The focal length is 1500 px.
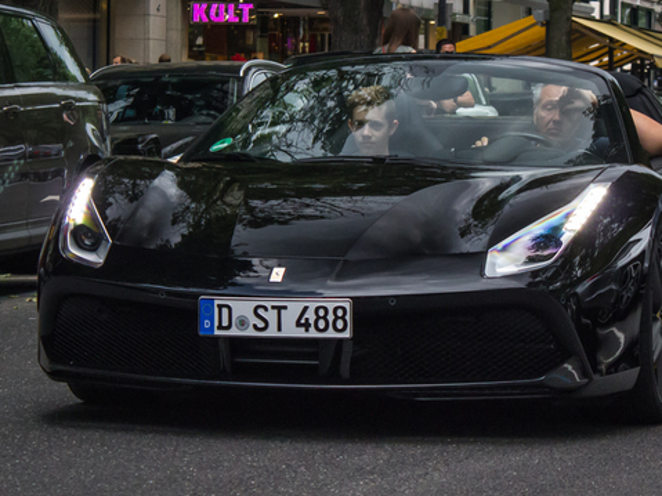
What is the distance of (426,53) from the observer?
6.30m

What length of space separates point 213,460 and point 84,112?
6.11 meters

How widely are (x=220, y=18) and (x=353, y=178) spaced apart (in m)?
24.3

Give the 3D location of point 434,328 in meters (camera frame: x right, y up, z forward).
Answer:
(0.31, -0.24, 4.45)

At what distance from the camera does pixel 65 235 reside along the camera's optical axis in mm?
4864

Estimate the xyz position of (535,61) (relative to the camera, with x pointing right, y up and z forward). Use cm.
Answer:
(80, 73, 585)

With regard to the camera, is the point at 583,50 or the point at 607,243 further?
the point at 583,50

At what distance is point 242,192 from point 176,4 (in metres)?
24.1

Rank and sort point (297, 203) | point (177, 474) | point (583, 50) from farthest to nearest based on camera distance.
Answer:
1. point (583, 50)
2. point (297, 203)
3. point (177, 474)

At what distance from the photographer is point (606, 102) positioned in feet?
18.4

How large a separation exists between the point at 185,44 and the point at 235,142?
2407cm

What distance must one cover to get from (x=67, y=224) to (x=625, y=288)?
1.80m

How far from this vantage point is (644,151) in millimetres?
5554

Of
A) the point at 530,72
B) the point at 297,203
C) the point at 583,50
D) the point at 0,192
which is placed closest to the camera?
the point at 297,203

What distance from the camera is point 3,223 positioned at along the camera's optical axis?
355 inches

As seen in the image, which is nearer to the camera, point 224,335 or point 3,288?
point 224,335

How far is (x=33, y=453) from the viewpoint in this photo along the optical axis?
4.34 meters

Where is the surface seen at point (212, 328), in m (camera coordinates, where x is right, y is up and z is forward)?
(-0.35, -0.24, 4.48)

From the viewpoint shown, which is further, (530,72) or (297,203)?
(530,72)

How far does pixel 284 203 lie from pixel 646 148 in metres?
1.87

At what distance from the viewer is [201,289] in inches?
176

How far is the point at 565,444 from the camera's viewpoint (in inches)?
180

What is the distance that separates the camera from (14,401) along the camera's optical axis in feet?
17.4
